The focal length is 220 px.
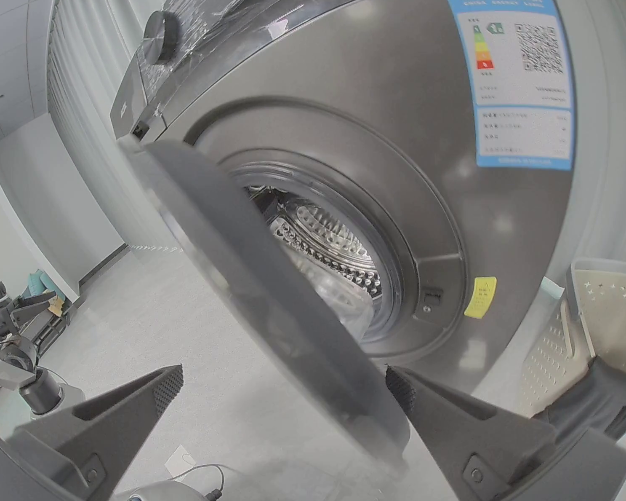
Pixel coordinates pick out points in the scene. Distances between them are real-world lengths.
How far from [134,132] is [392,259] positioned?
408 millimetres

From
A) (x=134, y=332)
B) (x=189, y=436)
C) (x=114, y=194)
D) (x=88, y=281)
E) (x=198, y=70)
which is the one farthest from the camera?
(x=88, y=281)

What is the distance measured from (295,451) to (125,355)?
3.670ft

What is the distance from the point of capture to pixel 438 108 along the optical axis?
4.32 inches

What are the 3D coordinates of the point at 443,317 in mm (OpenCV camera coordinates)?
(141, 70, 215)

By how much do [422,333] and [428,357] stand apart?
0.051 meters

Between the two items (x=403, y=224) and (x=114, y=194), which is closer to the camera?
(x=403, y=224)

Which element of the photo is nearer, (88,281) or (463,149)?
(463,149)

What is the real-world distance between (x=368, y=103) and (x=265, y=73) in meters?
0.081

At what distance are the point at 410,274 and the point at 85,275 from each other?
160.13 inches

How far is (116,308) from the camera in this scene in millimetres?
1366

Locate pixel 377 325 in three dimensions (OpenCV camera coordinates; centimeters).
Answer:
(9.0, 10.1, 28.7)

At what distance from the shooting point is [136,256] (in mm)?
2373

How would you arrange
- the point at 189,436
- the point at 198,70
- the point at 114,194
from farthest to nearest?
the point at 114,194 → the point at 189,436 → the point at 198,70

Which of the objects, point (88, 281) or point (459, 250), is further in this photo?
point (88, 281)

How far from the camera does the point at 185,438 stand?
49.8 centimetres

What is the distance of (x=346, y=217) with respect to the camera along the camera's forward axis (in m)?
0.204

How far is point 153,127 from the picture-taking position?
0.232 meters

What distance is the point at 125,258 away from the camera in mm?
2560

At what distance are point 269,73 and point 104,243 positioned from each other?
4.011 metres

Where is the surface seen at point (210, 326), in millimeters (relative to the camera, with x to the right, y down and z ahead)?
(-479, 365, 932)

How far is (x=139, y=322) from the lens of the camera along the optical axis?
111.0 centimetres

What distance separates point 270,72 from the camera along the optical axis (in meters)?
0.135
